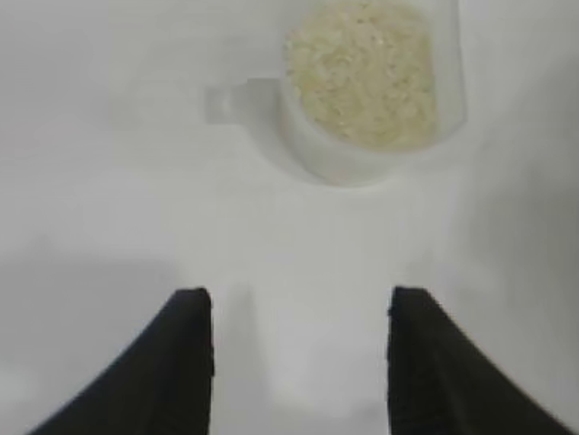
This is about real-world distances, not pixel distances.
distance pixel column 323, row 102 to pixel column 32, row 339 = 0.14 meters
depth at pixel column 563, row 412 = 0.29 meters
pixel column 415, row 221 → pixel column 563, row 412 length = 0.09 meters
3D dist pixel column 165, row 197 to pixel column 291, row 165 = 0.05 meters
distance from camera to pixel column 415, row 221 = 0.30 meters
